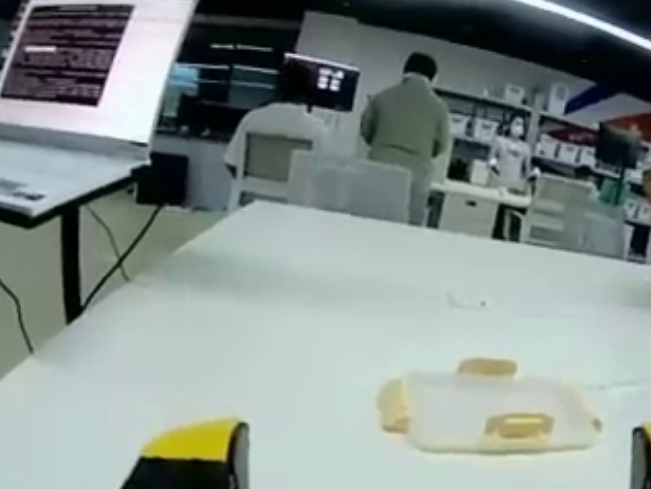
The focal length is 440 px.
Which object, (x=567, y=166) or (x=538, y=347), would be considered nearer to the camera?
(x=538, y=347)

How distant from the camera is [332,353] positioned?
0.454m

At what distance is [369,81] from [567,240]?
356.4cm

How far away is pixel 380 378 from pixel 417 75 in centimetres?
252.0

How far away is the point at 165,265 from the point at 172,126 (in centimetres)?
480.6

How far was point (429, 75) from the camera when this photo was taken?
2.602 metres

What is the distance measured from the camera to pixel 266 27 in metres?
5.066

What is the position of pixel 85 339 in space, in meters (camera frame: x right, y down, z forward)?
(-0.252, 0.095, 0.390)

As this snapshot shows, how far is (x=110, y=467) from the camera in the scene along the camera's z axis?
241 millimetres

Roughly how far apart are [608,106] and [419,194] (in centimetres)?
408.2

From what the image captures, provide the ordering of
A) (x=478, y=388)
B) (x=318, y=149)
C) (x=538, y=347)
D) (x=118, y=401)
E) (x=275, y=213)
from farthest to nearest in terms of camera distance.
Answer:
(x=318, y=149)
(x=275, y=213)
(x=538, y=347)
(x=478, y=388)
(x=118, y=401)

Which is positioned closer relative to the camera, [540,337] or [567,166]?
[540,337]

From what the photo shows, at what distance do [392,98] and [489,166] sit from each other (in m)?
2.441

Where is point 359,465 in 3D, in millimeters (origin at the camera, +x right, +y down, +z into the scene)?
(16, 159, 287)

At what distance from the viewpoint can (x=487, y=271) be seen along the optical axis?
872 millimetres

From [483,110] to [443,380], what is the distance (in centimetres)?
537.9

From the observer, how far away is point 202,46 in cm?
499.1

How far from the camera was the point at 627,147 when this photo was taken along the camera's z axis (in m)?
3.449

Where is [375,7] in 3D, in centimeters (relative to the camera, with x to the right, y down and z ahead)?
(50.3, -305.4, 503.8)

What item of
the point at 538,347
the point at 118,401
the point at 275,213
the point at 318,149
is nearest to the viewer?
the point at 118,401

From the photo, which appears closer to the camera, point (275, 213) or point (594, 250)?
point (275, 213)

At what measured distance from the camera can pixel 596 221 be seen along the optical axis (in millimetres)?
2515

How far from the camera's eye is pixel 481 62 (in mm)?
5011
